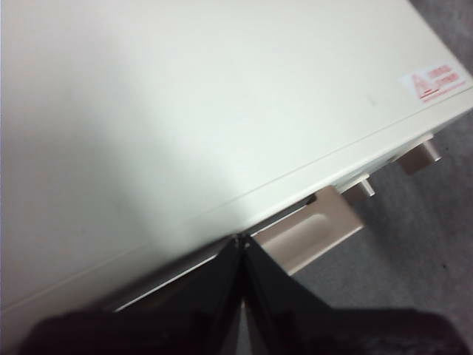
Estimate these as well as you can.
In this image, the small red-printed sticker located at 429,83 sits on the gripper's right.
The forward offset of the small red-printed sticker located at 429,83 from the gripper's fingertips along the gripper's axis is 12 cm.
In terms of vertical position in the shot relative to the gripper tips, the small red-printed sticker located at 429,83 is further up.
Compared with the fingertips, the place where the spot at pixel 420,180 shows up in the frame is higher.
